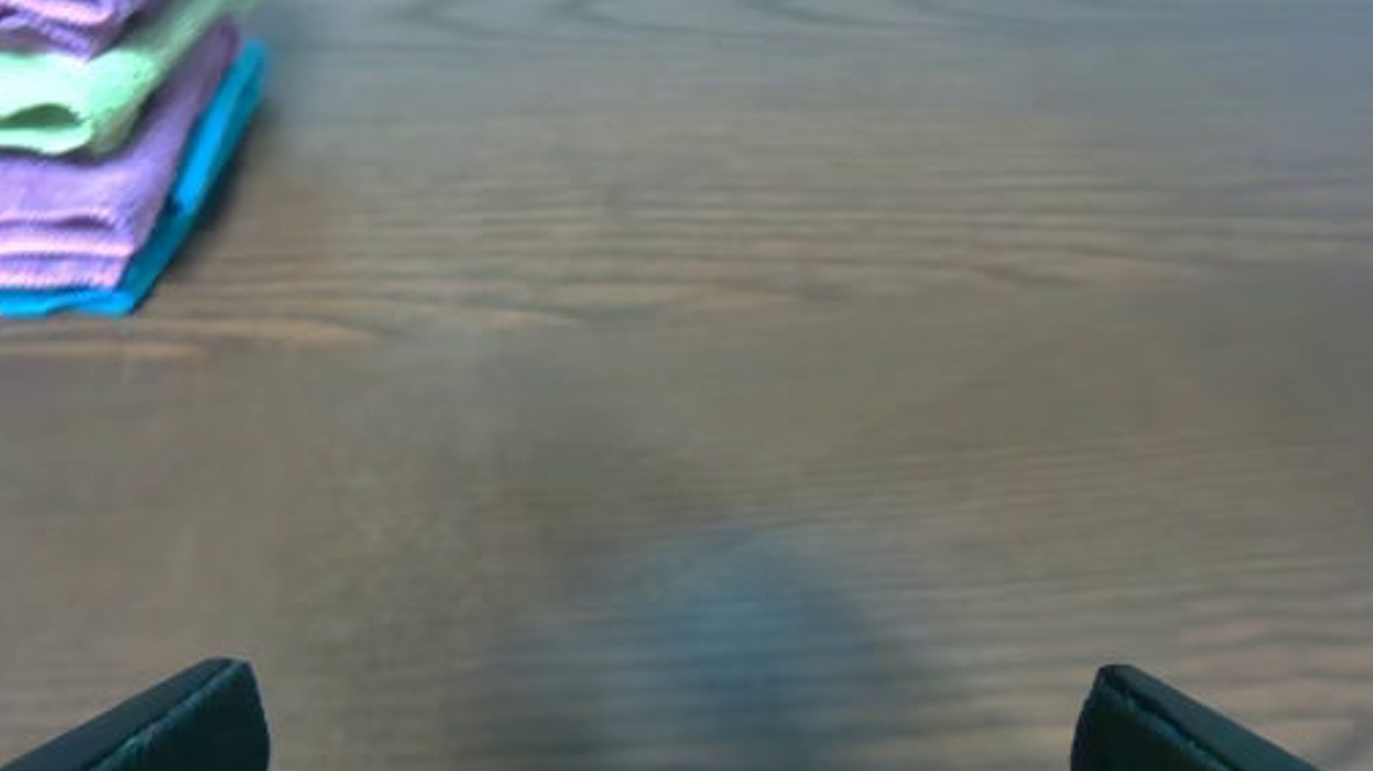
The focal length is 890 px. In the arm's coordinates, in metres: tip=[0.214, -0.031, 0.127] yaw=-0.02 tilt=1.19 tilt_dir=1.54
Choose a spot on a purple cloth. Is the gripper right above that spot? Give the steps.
Purple cloth: pixel (12, 219)
Spot straight below the gripper: below the image
Error right in the image: about -0.216 m
Error up in the image: about 0.202 m
Image right, in the arm's axes = (cos(yaw), sin(yaw)) = (cos(-0.02), sin(-0.02)) = (1.000, -0.020)
Image up, in the arm's axes = (-sin(yaw), cos(yaw)) = (0.020, 1.000)
Move = error right * image right + error up * image up = -0.216 * (1.000, -0.020) + 0.202 * (0.020, 1.000) = (-0.212, 0.206) m
New position = tip + move = (0.214, -0.031) + (-0.212, 0.206) = (0.002, 0.175) m
Distance to move = sqrt((-0.212)^2 + 0.206^2) = 0.296 m
Lined up (within 0.02 m)? 0.296 >= 0.02, so no
